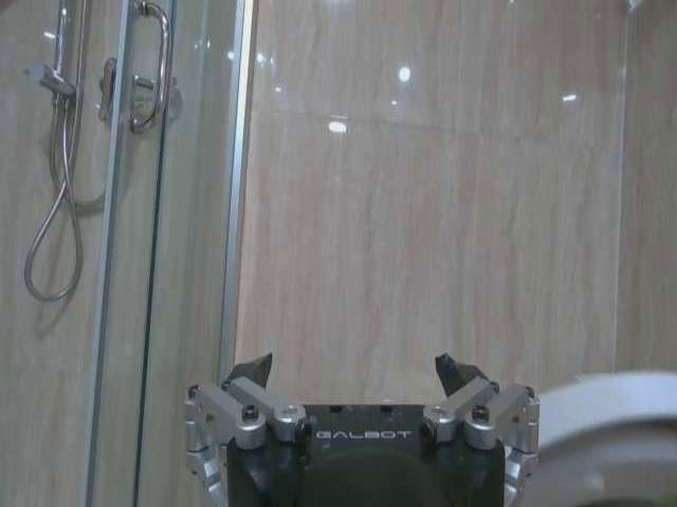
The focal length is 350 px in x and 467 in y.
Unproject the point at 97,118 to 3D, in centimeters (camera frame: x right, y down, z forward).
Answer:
(-66.4, -29.0, 95.2)

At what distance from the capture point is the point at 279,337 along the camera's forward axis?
37.31 inches

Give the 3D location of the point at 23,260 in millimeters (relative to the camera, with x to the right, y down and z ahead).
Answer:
(-853, 6, 938)

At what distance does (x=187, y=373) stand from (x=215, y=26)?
0.671 m

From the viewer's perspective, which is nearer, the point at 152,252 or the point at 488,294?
the point at 152,252

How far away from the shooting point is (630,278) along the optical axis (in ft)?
2.988

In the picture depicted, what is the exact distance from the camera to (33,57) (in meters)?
0.956

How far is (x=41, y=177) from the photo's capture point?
948 mm

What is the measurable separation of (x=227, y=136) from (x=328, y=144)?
273 mm

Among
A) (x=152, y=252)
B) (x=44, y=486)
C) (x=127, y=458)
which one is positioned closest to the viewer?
(x=127, y=458)

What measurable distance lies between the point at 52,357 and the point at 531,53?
1473 millimetres

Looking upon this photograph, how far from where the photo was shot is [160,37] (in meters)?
0.574

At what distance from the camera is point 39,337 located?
3.044ft

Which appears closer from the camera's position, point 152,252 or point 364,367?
point 152,252

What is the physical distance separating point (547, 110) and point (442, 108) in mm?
302

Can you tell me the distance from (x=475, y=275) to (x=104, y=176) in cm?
104.9

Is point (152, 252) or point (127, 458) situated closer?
point (127, 458)

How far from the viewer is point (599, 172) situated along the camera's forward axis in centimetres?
95.9

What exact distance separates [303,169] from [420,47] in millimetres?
427

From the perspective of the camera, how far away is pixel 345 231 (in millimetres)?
956

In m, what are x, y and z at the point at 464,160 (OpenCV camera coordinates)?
(0.360, -0.207, 0.961)

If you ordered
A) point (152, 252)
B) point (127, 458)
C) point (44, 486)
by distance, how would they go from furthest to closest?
point (44, 486) > point (152, 252) > point (127, 458)

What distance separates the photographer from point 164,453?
2.270ft
